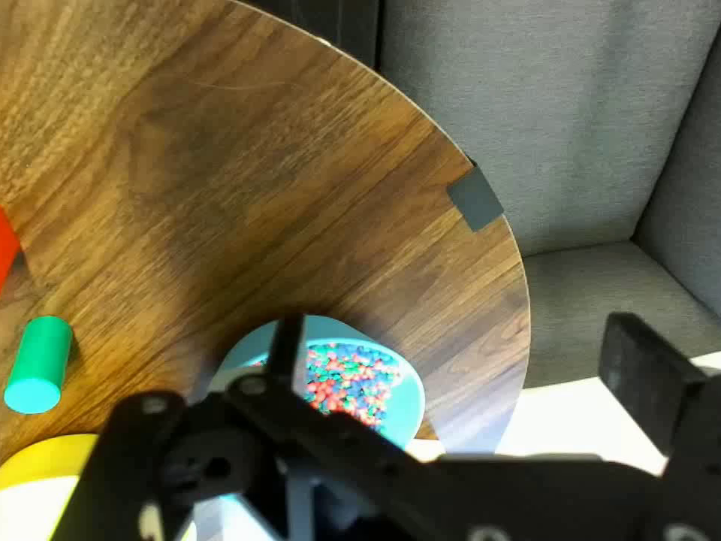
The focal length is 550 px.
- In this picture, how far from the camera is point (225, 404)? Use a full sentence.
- Point (225, 404) lies at roughly 11.2 cm from the camera.
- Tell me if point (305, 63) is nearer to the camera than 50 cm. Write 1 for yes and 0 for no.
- 1
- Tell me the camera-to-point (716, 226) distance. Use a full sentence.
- Along the camera's viewing axis, point (716, 226) is 130.7 cm out.
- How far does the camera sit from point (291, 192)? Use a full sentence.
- Along the camera's viewing axis, point (291, 192) is 36.5 cm out.
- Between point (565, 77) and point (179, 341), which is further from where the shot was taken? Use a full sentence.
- Of point (179, 341) and point (565, 77), the one sitting further away is point (565, 77).
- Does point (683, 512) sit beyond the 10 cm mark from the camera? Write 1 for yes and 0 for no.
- 0
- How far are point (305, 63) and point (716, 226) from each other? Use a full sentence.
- The real-world distance between point (305, 63) and point (716, 226) is approximately 131.0 cm.
